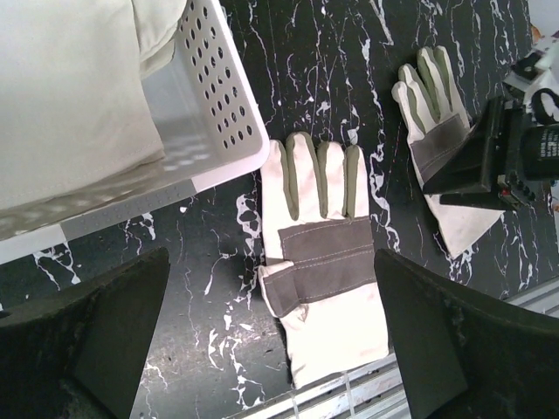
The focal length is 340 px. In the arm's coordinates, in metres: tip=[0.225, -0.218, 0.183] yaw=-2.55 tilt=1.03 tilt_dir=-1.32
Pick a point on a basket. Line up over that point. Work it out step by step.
Basket: at (206, 117)
Going straight down, the gripper lands at: (178, 246)
Error right in the image ≈ 0.021 m
Error up in the image ≈ 0.115 m
Image right, in the arm's axes = (cos(yaw), sin(yaw)) = (cos(-2.55), sin(-2.55)) = (-0.830, -0.558)
Image up, in the arm's axes = (-sin(yaw), cos(yaw)) = (0.558, -0.830)
Move = error right * image right + error up * image up = 0.021 * (-0.830, -0.558) + 0.115 * (0.558, -0.830) = (0.047, -0.107) m
New position = tip + move = (0.225, -0.218) + (0.047, -0.107) = (0.272, -0.325) m
Distance to move = sqrt(0.047^2 + (-0.107)^2) = 0.117 m
Lined up to begin with (within 0.02 m)? 0.117 >= 0.02, so no
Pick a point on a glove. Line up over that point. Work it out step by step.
Glove: at (317, 279)
Going straight down, the gripper lands at: (178, 246)
Error right in the image ≈ 0.134 m
Error up in the image ≈ -0.035 m
Image right, in the arm's axes = (cos(yaw), sin(yaw)) = (cos(-2.55), sin(-2.55)) = (-0.830, -0.558)
Image up, in the arm's axes = (-sin(yaw), cos(yaw)) = (0.558, -0.830)
Move = error right * image right + error up * image up = 0.134 * (-0.830, -0.558) + (-0.035) * (0.558, -0.830) = (-0.131, -0.046) m
New position = tip + move = (0.225, -0.218) + (-0.131, -0.046) = (0.094, -0.264) m
Distance to move = sqrt((-0.131)^2 + (-0.046)^2) = 0.139 m
Lined up to begin with (within 0.02 m)? 0.139 >= 0.02, so no
